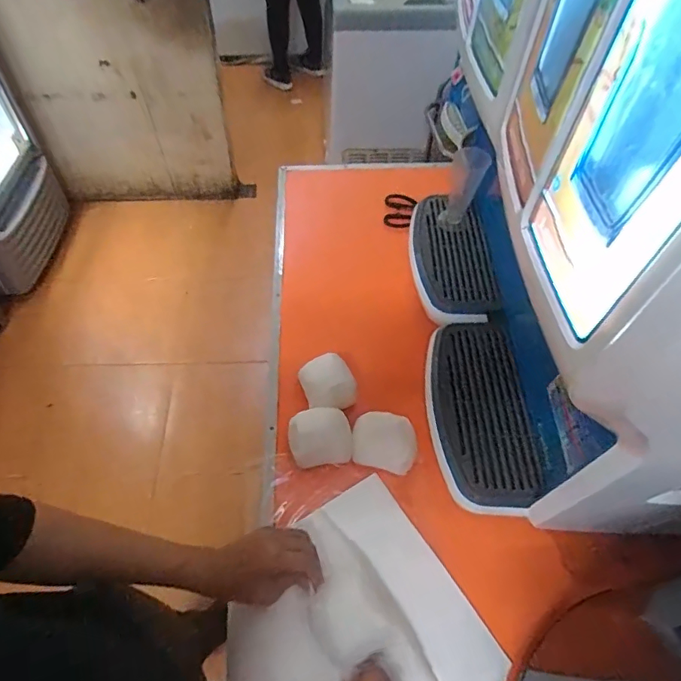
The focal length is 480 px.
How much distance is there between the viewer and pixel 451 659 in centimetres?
54.0

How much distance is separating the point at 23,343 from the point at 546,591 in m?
1.80

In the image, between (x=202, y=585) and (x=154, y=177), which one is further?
(x=154, y=177)

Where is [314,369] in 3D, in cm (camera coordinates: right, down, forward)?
(-4.0, 4.0, 69.2)

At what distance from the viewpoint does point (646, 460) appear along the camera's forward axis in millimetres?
371

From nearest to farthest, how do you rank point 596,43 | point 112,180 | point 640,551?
1. point 596,43
2. point 640,551
3. point 112,180

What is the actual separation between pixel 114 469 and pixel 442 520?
4.169ft

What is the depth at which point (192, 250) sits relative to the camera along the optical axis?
6.553 ft

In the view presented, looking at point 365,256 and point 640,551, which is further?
point 365,256

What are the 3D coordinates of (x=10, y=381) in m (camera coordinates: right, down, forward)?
(-1.172, 0.145, 1.612)

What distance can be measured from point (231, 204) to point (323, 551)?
5.959ft

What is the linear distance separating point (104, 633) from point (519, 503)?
0.45 m

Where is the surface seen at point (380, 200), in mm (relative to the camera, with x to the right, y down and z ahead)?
(78, -286, 974)

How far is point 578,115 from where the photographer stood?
297 millimetres

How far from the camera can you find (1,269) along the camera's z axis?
1634mm

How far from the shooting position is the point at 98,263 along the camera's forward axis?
1936mm

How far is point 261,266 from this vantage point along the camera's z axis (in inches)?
74.78

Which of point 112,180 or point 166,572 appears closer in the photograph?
point 166,572

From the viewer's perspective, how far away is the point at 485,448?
0.60 m

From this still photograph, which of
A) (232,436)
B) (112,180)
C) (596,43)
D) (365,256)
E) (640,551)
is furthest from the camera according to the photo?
(112,180)

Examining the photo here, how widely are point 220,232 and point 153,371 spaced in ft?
2.22

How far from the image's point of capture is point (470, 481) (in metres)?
0.58

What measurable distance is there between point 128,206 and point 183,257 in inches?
15.25
